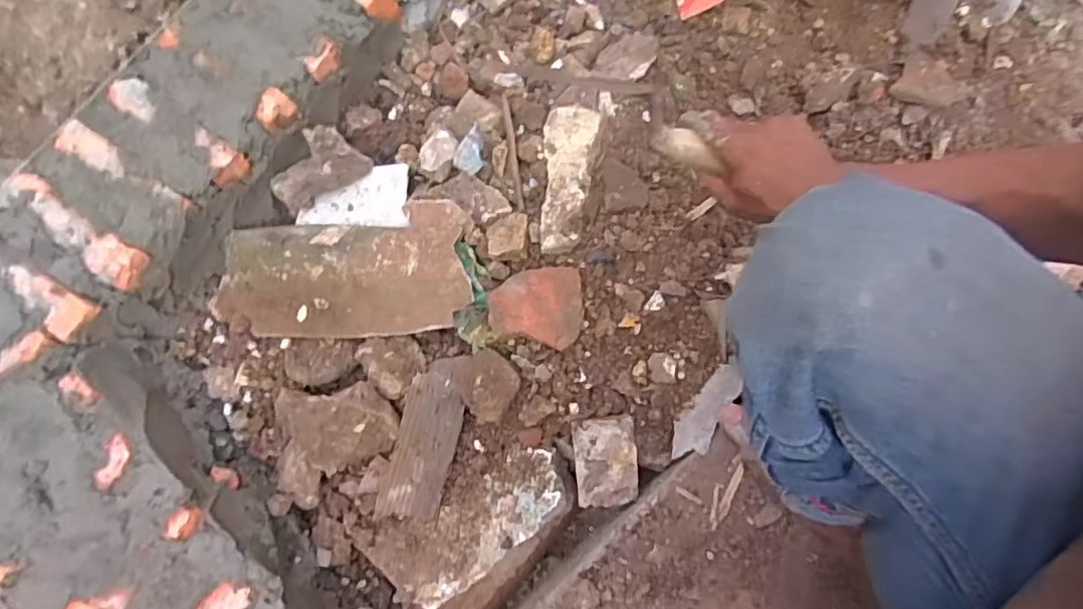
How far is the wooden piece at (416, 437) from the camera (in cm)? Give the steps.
Edges: (445, 374), (403, 519)
Real size ≈ 15.7 cm
Size in pixels = √((445 − 403)² + (519 − 374)²) = 151 px
Focal length ≈ 600 px
Distance from the camera = focal length × real size ÷ size in pixels = 600 × 15.7 ÷ 151 = 62.4 cm
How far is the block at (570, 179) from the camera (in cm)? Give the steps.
Edges: (575, 104), (559, 253)
Real size ≈ 17.0 cm
Size in pixels = √((575 − 559)² + (253 − 104)²) = 150 px
Distance from the camera = focal length × real size ÷ size in pixels = 600 × 17.0 ÷ 150 = 68.0 cm
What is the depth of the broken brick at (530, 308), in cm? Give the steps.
Edges: (487, 308), (583, 308)
Real size ≈ 10.3 cm
Size in pixels = 583 − 487 = 96 px
Distance from the camera = focal length × real size ÷ size in pixels = 600 × 10.3 ÷ 96 = 64.4 cm
